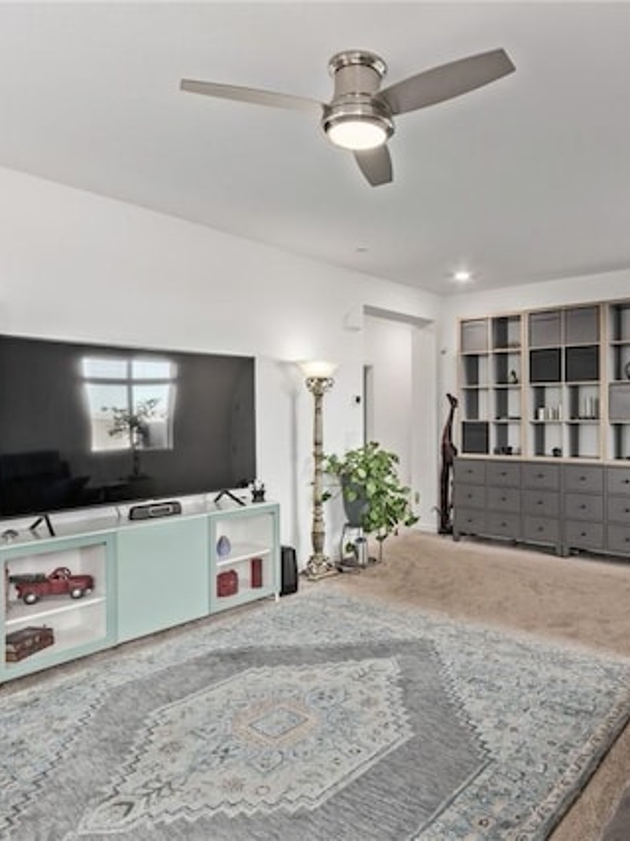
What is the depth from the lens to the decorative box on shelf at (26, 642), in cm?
294.9
